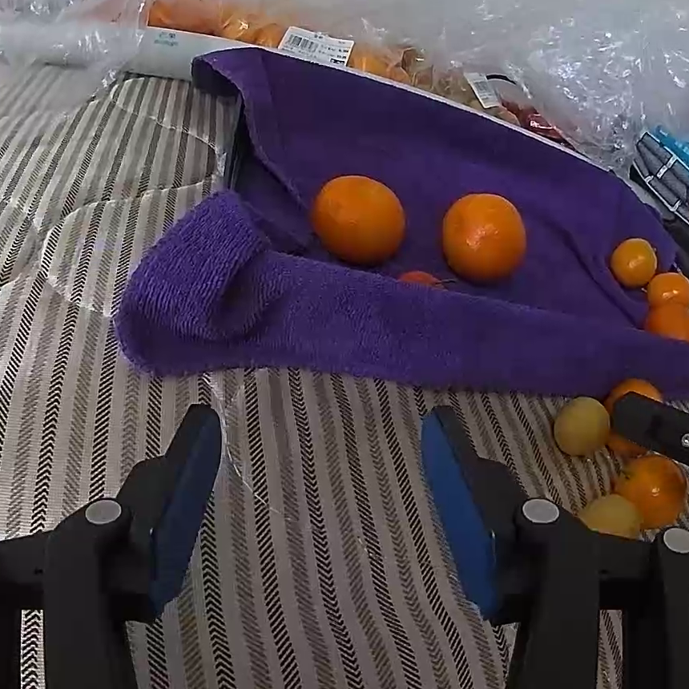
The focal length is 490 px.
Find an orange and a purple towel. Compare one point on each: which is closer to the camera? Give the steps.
Orange: pixel (358, 217), depth: about 20.0 cm
Purple towel: pixel (238, 286), depth: about 14.8 cm
Depths: 14.8 < 20.0
Closer: purple towel
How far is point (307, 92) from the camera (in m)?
0.30
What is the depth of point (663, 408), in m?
0.15
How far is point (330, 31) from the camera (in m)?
0.38
